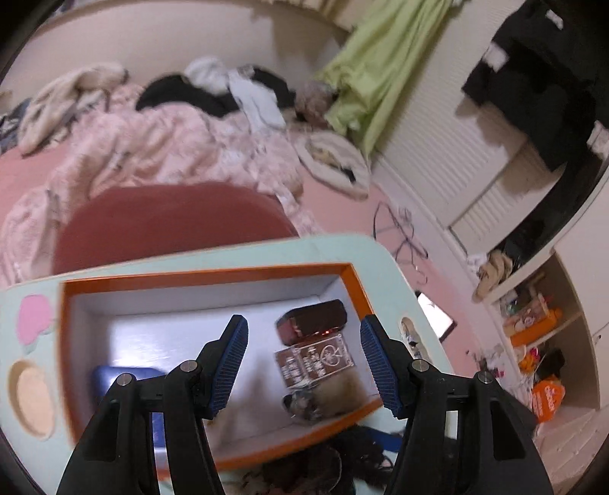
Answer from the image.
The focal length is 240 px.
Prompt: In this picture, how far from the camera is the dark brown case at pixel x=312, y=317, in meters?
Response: Around 0.19 m.

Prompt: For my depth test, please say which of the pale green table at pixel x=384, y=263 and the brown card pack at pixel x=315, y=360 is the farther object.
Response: The pale green table.

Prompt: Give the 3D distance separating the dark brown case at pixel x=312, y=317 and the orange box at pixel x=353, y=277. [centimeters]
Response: Around 5 cm.

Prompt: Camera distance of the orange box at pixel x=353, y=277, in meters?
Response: Around 0.21 m.

